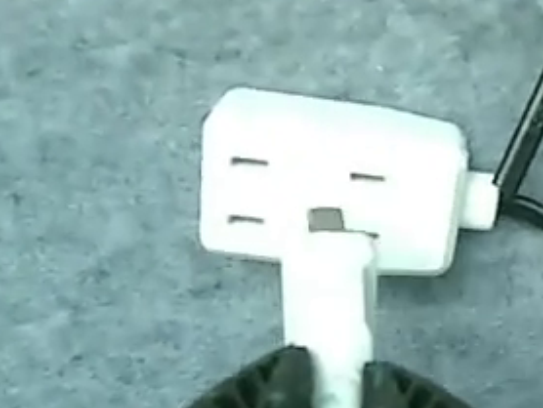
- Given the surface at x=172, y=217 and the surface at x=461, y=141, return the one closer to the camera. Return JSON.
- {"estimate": "surface at x=461, y=141"}
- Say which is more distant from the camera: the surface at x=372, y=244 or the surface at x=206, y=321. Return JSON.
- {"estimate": "surface at x=206, y=321"}
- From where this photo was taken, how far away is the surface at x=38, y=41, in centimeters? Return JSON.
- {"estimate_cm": 18.4}
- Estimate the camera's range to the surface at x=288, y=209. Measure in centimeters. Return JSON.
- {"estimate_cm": 16.8}
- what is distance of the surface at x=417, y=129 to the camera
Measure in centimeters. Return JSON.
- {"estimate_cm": 16.3}
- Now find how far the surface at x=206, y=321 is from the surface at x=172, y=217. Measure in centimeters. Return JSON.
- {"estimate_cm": 2.5}
